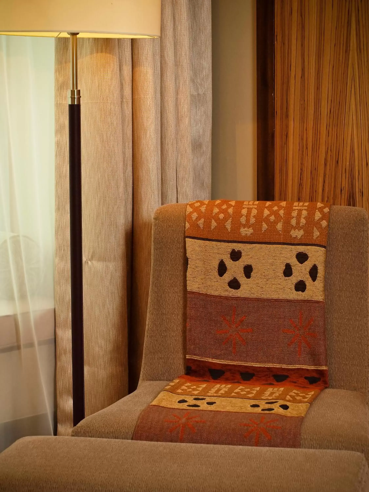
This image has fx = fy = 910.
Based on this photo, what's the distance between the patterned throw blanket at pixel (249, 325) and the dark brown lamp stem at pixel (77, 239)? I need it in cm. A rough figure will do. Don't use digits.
fifty-seven centimetres
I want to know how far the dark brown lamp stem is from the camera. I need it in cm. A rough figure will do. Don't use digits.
two hundred sixty-seven centimetres
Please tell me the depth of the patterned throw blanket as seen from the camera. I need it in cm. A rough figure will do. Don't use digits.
two hundred seventy-one centimetres
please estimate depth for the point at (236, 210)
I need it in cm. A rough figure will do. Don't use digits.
two hundred seventy-seven centimetres
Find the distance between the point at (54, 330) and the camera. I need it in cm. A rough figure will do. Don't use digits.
two hundred ninety-nine centimetres
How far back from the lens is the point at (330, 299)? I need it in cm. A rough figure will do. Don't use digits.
two hundred sixty-eight centimetres
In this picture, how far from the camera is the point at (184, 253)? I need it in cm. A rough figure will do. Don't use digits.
two hundred eighty centimetres
